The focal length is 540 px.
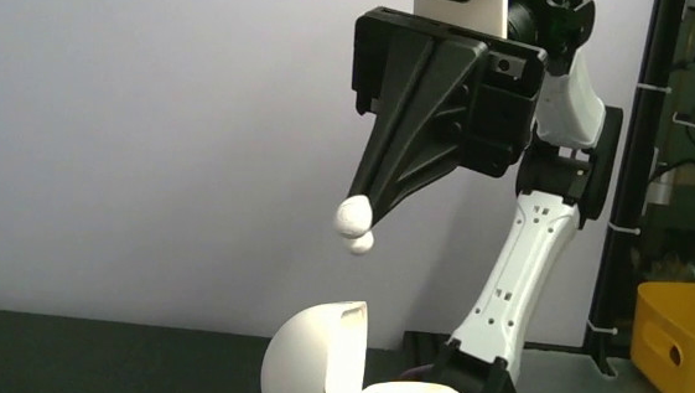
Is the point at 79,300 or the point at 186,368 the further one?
the point at 79,300

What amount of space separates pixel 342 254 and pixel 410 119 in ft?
1.868

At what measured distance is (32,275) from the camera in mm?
833

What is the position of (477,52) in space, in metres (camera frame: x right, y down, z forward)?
(0.061, -0.067, 0.243)

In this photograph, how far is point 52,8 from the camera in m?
0.738

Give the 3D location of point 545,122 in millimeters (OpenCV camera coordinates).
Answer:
(198, -74, 518)

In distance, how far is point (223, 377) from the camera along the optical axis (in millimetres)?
702

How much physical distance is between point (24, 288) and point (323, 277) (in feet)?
1.426

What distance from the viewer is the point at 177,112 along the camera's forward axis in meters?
0.760

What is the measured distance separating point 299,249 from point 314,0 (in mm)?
348

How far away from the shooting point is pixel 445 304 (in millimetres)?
810

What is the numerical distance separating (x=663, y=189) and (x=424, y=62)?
0.632m

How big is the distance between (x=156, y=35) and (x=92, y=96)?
0.406 ft

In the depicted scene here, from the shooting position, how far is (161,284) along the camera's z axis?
82.0 cm

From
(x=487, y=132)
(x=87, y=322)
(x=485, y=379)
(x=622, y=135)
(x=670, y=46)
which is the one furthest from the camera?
(x=87, y=322)

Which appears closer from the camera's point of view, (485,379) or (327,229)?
(485,379)

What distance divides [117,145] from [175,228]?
139mm

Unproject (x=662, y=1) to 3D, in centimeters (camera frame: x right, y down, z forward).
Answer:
(42.1, -26.0, 66.6)

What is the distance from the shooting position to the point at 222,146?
0.768 m

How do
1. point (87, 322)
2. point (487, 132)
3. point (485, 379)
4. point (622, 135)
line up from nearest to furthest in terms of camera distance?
1. point (487, 132)
2. point (485, 379)
3. point (622, 135)
4. point (87, 322)

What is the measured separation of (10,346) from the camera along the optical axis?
738 millimetres

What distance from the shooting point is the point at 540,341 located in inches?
32.41

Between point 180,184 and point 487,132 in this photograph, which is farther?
point 180,184
